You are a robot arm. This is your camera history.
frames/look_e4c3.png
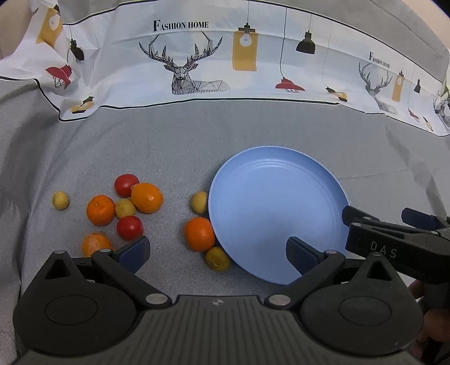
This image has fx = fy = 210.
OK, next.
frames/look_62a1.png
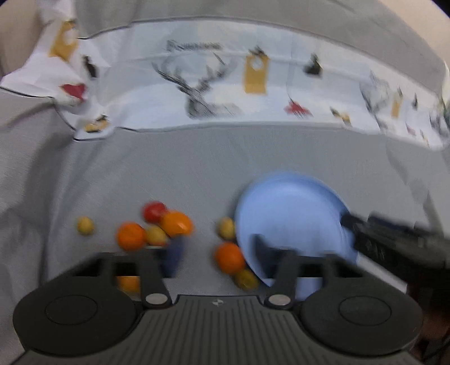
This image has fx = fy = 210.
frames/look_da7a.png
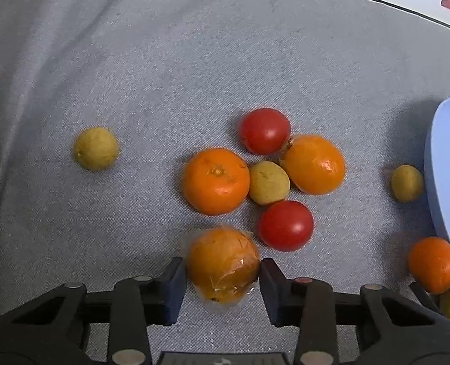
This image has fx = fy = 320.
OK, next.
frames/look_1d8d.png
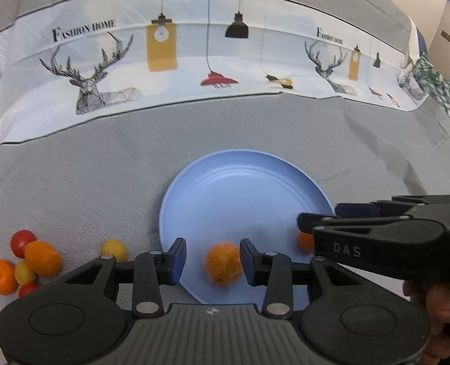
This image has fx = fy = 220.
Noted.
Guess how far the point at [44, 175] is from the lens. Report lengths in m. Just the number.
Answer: 0.224
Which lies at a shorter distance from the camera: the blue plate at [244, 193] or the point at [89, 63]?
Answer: blue plate at [244, 193]
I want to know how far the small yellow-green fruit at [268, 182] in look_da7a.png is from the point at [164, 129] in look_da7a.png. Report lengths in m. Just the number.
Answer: 0.077
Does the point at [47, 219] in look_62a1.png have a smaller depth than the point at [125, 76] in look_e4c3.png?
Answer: Yes
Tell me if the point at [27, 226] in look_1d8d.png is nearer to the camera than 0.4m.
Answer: Yes
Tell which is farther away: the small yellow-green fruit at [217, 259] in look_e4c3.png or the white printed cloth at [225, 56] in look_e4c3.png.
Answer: white printed cloth
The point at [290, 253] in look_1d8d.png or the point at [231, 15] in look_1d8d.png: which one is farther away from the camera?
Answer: point at [231, 15] in look_1d8d.png
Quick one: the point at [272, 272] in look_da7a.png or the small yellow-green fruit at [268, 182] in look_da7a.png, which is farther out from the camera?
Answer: small yellow-green fruit at [268, 182] in look_da7a.png
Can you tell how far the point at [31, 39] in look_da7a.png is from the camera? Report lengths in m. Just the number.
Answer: 0.208
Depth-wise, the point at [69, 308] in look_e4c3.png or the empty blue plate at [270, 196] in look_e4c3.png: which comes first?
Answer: point at [69, 308] in look_e4c3.png
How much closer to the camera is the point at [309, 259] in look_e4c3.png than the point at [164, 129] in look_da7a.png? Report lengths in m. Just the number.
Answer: 0.108
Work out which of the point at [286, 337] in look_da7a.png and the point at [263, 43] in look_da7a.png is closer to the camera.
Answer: point at [286, 337] in look_da7a.png
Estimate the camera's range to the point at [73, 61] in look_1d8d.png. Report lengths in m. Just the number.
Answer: 0.313
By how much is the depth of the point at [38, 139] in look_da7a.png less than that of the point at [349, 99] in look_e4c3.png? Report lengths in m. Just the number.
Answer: 0.253
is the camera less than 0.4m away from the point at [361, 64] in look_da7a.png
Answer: Yes
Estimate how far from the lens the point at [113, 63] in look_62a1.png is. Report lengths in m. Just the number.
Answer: 0.372
